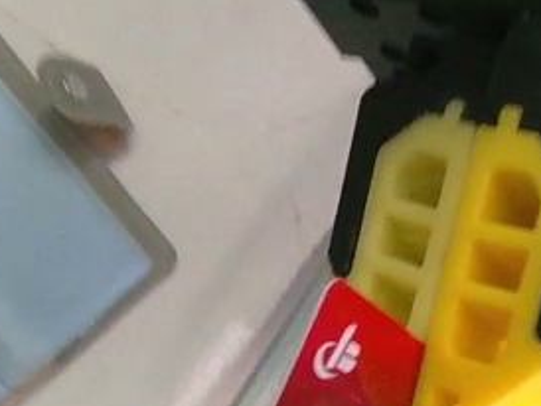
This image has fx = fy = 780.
- Using depth, how far is the spot at pixel (506, 332) from the spot at pixel (464, 28)? Reply in plain English.
- About 5.8 cm.
- depth check: the spot at pixel (62, 4) vs the spot at pixel (461, 115), which is farther
Reply in plain English.
- The spot at pixel (62, 4) is the farther one.
- How much is the distance from the spot at pixel (500, 6) to the spot at pixel (461, 115)? Reply in plain English.
- Looks like 2.0 cm.
- Depth of the spot at pixel (506, 332) from the viewer? Reply in plain English.
- Its depth is about 12.9 cm.
